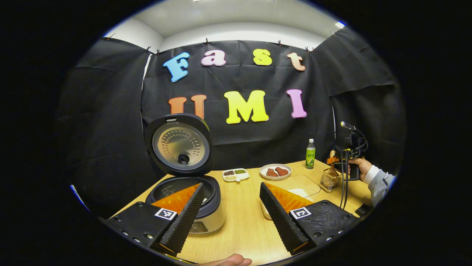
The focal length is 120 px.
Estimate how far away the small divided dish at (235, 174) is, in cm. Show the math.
True size ≈ 15.8 cm
Edge pixels: (222, 177), (248, 173)
Size in pixels = √((248 − 222)² + (177 − 173)²) = 26 px
Depth = focal length × true size ÷ size in pixels = 120 × 15.8 ÷ 26 = 72.9 cm
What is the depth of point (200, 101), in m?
0.878
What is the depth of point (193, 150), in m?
0.359
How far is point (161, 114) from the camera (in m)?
0.809
